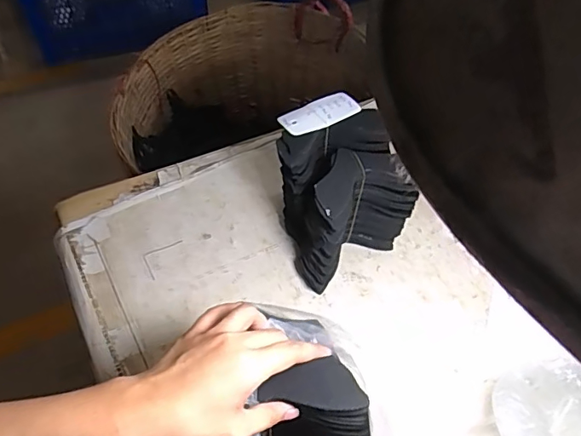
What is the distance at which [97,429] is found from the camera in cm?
33.6

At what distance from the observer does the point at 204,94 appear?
167.6cm

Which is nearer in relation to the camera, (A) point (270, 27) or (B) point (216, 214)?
(B) point (216, 214)

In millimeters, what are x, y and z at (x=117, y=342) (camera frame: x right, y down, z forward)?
(-221, 159, 626)

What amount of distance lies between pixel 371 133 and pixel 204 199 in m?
0.279

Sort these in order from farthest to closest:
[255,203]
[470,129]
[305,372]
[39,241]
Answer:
[39,241] > [255,203] > [305,372] > [470,129]

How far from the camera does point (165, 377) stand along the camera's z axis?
0.367m

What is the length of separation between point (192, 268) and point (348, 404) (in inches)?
13.91

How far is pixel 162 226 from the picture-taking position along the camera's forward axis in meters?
0.730

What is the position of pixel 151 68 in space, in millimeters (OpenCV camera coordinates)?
(-409, -439, 1443)

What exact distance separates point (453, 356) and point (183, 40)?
1223 millimetres

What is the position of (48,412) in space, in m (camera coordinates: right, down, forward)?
(-0.168, 0.135, 0.342)

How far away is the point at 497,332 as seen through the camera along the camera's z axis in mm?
640

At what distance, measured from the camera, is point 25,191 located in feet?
6.476

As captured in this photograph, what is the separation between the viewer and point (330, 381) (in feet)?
1.338

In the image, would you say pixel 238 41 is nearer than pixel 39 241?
Yes

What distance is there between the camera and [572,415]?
53.0 centimetres

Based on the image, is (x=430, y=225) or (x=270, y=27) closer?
(x=430, y=225)

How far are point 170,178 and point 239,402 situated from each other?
1.576ft

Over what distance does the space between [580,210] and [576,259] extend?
10 millimetres

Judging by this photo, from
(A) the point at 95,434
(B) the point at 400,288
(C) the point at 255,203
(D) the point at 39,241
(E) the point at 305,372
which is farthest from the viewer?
(D) the point at 39,241

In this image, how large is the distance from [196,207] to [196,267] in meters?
0.106

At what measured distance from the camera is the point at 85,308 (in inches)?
25.61
